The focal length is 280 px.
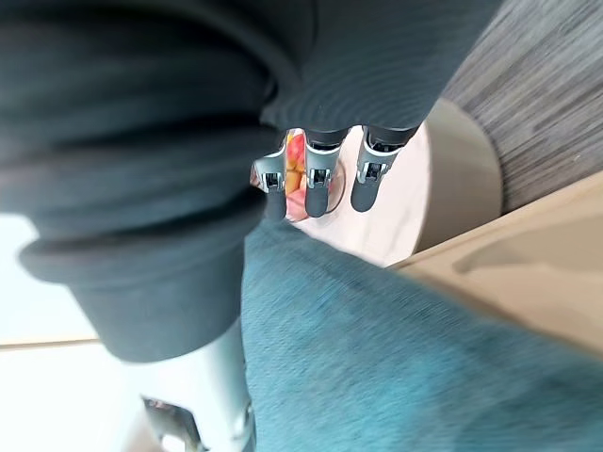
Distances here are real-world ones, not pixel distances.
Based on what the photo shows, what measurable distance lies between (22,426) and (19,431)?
0.038ft

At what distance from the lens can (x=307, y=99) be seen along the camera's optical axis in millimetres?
70

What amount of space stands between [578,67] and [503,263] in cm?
59.3

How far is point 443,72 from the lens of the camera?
7.3 centimetres

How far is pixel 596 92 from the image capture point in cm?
47.8

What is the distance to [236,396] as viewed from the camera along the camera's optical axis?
0.225 feet

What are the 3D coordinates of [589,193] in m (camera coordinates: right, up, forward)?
(0.172, 0.026, 0.163)

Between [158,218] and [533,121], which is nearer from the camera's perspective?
[158,218]

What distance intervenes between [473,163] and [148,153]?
0.651m

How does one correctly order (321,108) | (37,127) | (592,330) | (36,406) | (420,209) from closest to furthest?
(37,127) < (321,108) < (592,330) < (420,209) < (36,406)

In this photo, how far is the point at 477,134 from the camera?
60.6 centimetres

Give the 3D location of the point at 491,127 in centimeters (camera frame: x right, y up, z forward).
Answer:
(43.9, 24.6, 63.3)

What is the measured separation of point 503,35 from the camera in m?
0.617

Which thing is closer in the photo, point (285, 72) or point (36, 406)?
point (285, 72)

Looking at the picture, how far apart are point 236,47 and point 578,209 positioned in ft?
0.701

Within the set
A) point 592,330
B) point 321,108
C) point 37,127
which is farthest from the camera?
point 592,330

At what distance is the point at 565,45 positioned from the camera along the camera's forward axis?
51.8cm

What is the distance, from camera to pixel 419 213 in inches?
18.94

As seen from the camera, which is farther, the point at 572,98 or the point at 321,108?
the point at 572,98

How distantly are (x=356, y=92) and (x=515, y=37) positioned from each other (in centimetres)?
79.6

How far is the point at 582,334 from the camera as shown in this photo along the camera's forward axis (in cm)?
14.1

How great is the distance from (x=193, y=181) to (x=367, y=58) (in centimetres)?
4.7

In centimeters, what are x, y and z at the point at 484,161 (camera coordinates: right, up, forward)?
(38.8, 15.5, 58.0)
